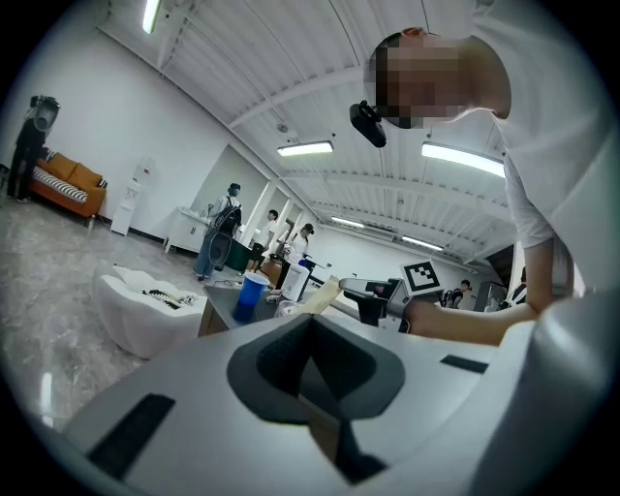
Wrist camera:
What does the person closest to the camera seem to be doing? They seem to be leaning over and working with a hand-held device at a table.
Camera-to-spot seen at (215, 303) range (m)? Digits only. 0.30
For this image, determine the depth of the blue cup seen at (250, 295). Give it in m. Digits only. 0.37
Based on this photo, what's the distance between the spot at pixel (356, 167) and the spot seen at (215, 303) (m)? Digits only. 3.02
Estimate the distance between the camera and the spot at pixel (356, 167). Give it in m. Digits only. 2.56
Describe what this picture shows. A fisheye view of a large white room with a person in a white shirt leaning in close on the right, a table holding a blue cup and other items, and several people, a white chair and an orange sofa in the background.
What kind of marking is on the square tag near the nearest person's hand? It has a blocky black-and-white pattern, like a fiducial marker.
